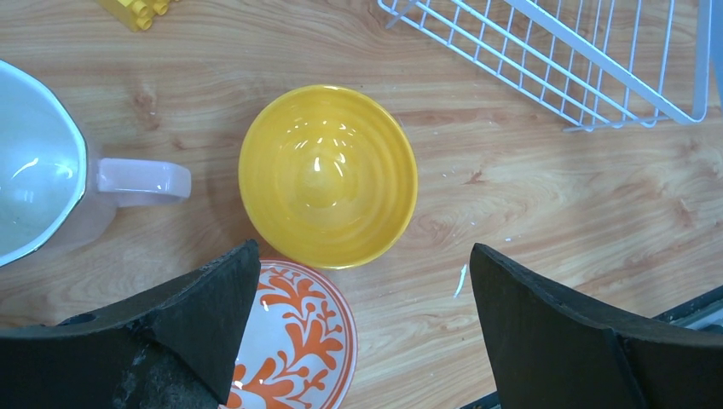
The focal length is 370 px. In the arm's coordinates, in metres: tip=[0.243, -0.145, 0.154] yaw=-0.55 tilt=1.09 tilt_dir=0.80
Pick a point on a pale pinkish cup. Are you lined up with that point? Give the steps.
Pale pinkish cup: at (51, 183)
Going straight down, the gripper lands at: (308, 255)
Error right in the image ≈ -0.150 m
Error up in the image ≈ 0.040 m
Image right, in the arm's axes = (cos(yaw), sin(yaw)) = (cos(-0.55), sin(-0.55)) = (0.853, -0.523)
Image up, in the arm's axes = (-sin(yaw), cos(yaw)) = (0.523, 0.853)
Move = error right * image right + error up * image up = -0.150 * (0.853, -0.523) + 0.040 * (0.523, 0.853) = (-0.107, 0.113) m
New position = tip + move = (0.243, -0.145) + (-0.107, 0.113) = (0.136, -0.032) m
Distance to move = sqrt((-0.107)^2 + 0.113^2) = 0.156 m
Lined up (within 0.02 m)? 0.156 >= 0.02, so no
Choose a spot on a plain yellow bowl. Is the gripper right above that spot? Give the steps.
Plain yellow bowl: at (327, 165)
Going straight down, the gripper lands at: (308, 255)
Error right in the image ≈ 0.020 m
Error up in the image ≈ 0.069 m
Image right, in the arm's axes = (cos(yaw), sin(yaw)) = (cos(-0.55), sin(-0.55)) = (0.853, -0.523)
Image up, in the arm's axes = (-sin(yaw), cos(yaw)) = (0.523, 0.853)
Move = error right * image right + error up * image up = 0.020 * (0.853, -0.523) + 0.069 * (0.523, 0.853) = (0.053, 0.048) m
New position = tip + move = (0.243, -0.145) + (0.053, 0.048) = (0.296, -0.097) m
Distance to move = sqrt(0.053^2 + 0.048^2) = 0.072 m
Lined up (within 0.02 m)? 0.072 >= 0.02, so no
